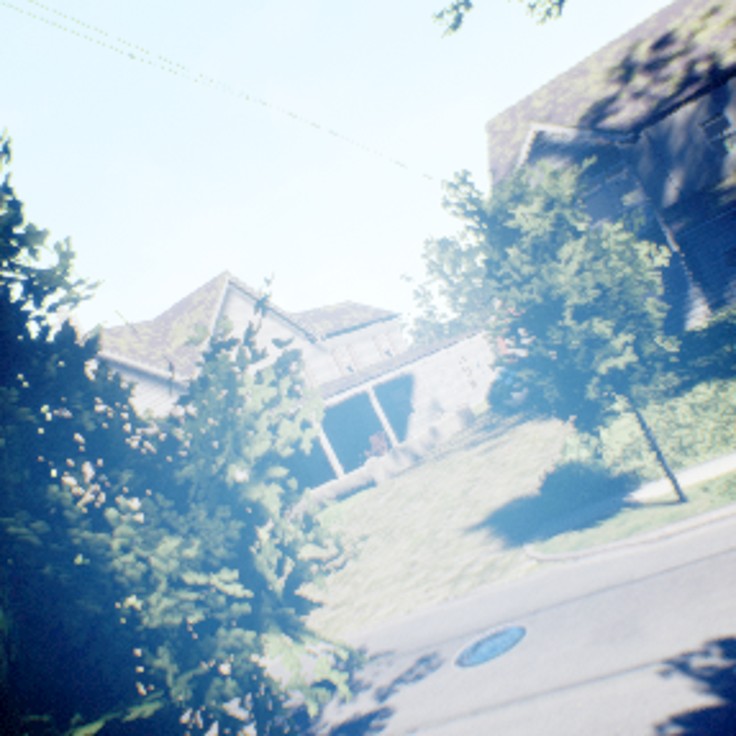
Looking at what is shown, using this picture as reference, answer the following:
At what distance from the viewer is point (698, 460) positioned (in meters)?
16.0

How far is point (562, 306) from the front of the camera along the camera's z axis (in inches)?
518

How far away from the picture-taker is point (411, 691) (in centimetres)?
1170

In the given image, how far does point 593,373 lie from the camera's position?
13.5m

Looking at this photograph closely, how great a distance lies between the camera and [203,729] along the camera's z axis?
4.67 metres

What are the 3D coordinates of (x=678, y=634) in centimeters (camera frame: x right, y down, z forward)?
(345, 294, 939)

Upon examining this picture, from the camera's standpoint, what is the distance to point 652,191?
28.8 m

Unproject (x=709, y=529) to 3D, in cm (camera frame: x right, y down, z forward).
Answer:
(500, 233, 1229)

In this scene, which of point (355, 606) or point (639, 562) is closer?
point (639, 562)

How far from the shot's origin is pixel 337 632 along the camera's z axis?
16.9 metres

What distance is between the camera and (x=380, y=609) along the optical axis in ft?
55.5

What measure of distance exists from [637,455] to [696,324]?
11.7 metres

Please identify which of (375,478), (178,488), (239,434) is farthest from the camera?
(375,478)

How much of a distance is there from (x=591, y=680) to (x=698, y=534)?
3.93m

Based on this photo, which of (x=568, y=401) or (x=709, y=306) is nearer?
(x=568, y=401)

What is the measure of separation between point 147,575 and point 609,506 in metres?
12.9

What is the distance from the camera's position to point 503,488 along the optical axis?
21529mm

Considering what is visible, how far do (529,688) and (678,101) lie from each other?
23627 millimetres

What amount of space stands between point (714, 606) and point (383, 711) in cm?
460

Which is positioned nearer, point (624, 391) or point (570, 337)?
point (570, 337)

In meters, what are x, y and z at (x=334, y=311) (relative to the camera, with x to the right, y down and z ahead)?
(-2.11, -3.67, 51.19)

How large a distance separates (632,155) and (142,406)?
2322 centimetres

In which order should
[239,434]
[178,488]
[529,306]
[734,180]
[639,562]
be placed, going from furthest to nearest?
1. [734,180]
2. [529,306]
3. [639,562]
4. [178,488]
5. [239,434]
